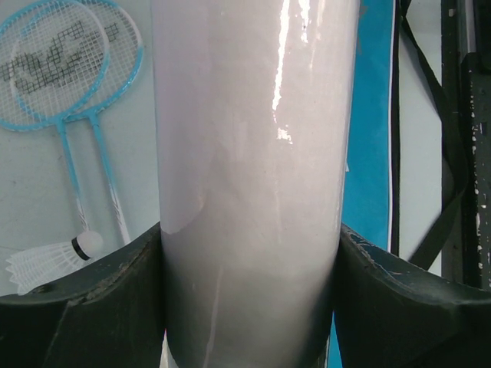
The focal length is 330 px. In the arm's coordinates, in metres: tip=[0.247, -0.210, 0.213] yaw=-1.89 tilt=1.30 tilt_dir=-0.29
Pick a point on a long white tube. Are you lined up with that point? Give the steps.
Long white tube: at (254, 57)
Spot straight below the gripper: (251, 224)
Error right in the picture ≈ 0.010 m
Error up in the picture ≈ 0.014 m
Picture right, in the arm's axes = (cos(yaw), sin(yaw)) = (cos(-1.89), sin(-1.89)) = (-0.314, -0.949)
Picture up, in the arm's axes = (-sin(yaw), cos(yaw)) = (0.949, -0.314)
Move = error right * picture right + error up * picture up = 0.010 * (-0.314, -0.949) + 0.014 * (0.949, -0.314) = (0.010, -0.014) m
Goal = tip + move = (0.247, -0.210) + (0.010, -0.014) = (0.257, -0.224) m
Distance to move = sqrt(0.010^2 + (-0.014)^2) = 0.017 m
Lined up (within 0.02 m)? 0.017 < 0.02, so yes
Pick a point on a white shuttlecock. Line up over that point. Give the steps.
White shuttlecock: at (48, 262)
Spot straight below the gripper: (251, 224)
Error right in the picture ≈ -0.213 m
Error up in the picture ≈ 0.017 m, after correcting for the viewing angle (in raw pixels, the point is below the landing spot)
Picture right, in the arm's axes = (cos(yaw), sin(yaw)) = (cos(-1.89), sin(-1.89)) = (-0.314, -0.949)
Picture up, in the arm's axes = (-sin(yaw), cos(yaw)) = (0.949, -0.314)
Move = error right * picture right + error up * picture up = -0.213 * (-0.314, -0.949) + 0.017 * (0.949, -0.314) = (0.083, 0.197) m
Goal = tip + move = (0.247, -0.210) + (0.083, 0.197) = (0.330, -0.013) m
Distance to move = sqrt(0.083^2 + 0.197^2) = 0.214 m
Lined up before moving (within 0.02 m)? 0.214 >= 0.02, so no
